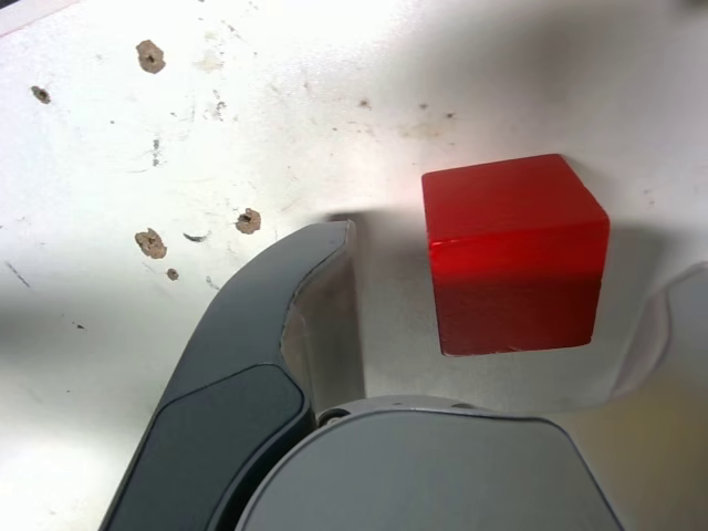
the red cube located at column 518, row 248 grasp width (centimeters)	3.9
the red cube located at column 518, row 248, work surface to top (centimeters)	4.4
